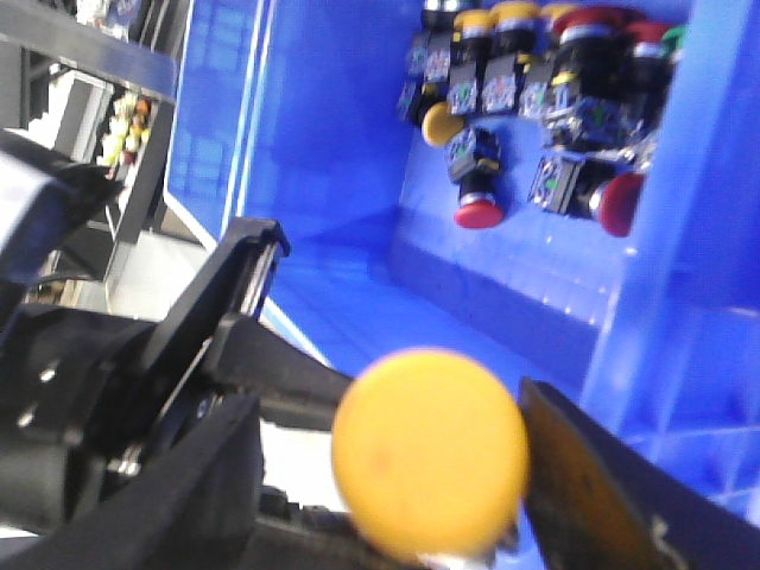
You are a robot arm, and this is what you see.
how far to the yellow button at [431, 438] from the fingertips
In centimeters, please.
1.5 centimetres
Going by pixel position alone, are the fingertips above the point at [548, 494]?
yes
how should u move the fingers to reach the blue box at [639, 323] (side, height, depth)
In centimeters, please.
right by 7.1 centimetres, up by 0.1 centimetres, forward by 4.7 centimetres
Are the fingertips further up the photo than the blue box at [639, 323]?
no
